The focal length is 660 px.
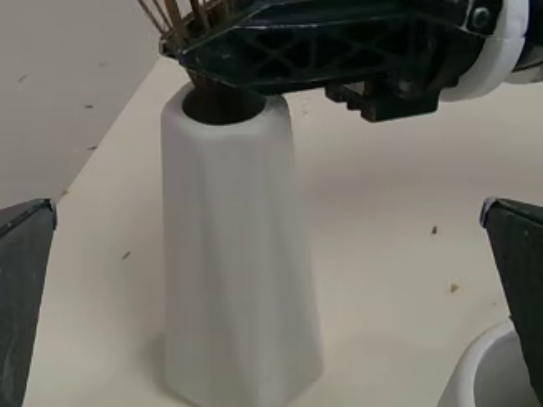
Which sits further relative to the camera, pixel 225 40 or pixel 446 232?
pixel 446 232

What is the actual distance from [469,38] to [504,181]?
0.233 meters

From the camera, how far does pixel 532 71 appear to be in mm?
264

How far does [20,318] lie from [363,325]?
0.261m

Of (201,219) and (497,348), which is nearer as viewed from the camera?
(497,348)

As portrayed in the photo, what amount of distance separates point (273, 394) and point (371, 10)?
0.563ft

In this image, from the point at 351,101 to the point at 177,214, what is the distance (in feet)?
0.244

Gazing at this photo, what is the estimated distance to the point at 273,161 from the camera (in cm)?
22.7

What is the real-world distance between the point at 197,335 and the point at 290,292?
41mm

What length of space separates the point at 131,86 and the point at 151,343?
0.864 ft

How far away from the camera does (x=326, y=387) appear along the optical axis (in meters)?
0.303

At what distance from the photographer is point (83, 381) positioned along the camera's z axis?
11.90 inches

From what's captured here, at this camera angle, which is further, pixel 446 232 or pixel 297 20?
pixel 446 232

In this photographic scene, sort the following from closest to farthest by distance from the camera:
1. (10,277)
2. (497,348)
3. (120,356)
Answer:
(10,277), (497,348), (120,356)

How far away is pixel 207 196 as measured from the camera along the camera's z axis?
224 millimetres

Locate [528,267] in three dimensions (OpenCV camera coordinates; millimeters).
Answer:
(36, 9, 96)

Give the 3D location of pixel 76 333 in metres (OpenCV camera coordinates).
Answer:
(-0.098, 0.066, 0.323)

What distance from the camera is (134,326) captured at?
12.85 inches

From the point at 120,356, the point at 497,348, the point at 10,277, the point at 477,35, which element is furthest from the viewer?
the point at 120,356

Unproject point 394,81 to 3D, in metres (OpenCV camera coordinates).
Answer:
(0.040, -0.040, 0.215)

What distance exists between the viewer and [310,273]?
0.881 feet

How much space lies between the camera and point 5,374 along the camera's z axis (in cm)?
7.8

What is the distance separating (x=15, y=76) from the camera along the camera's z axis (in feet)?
1.764
